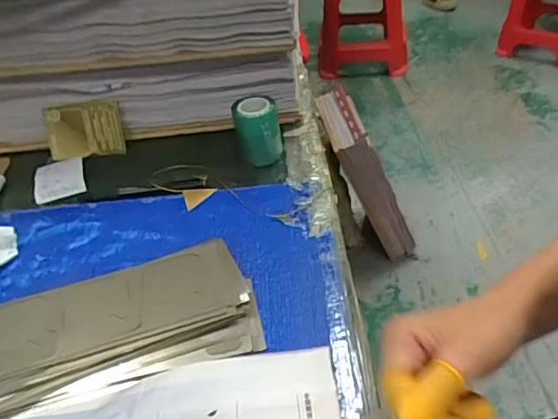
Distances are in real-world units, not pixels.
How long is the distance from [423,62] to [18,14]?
1.690m

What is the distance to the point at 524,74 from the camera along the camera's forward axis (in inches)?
74.54

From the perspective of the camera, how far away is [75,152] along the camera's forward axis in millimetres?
605

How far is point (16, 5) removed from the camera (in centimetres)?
51.3

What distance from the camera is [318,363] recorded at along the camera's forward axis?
35.7 centimetres

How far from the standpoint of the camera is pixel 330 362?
358 mm

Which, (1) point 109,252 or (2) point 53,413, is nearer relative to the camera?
(2) point 53,413

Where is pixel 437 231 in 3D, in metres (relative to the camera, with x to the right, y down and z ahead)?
(0.467, 0.065, 1.421)

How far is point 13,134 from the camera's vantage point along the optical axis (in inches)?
24.09

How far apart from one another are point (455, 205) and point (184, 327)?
125.1 centimetres

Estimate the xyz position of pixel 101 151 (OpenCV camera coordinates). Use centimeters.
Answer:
(-21.1, -6.9, 60.6)

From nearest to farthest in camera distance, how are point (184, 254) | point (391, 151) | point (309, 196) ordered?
point (184, 254) → point (309, 196) → point (391, 151)

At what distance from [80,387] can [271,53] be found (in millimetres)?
371

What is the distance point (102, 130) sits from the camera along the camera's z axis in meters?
0.593

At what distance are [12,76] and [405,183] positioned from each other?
1224 mm

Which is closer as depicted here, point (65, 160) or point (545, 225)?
point (65, 160)

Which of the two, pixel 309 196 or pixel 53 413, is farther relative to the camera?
pixel 309 196

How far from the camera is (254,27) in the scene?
1.705 ft

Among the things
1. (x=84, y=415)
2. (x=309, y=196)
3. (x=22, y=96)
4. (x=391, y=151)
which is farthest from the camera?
(x=391, y=151)

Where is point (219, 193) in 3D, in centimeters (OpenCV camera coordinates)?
(-6.3, -1.7, 52.7)

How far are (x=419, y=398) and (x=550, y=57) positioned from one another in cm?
206.8

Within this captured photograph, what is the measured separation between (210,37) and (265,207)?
0.192m

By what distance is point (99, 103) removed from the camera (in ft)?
1.913
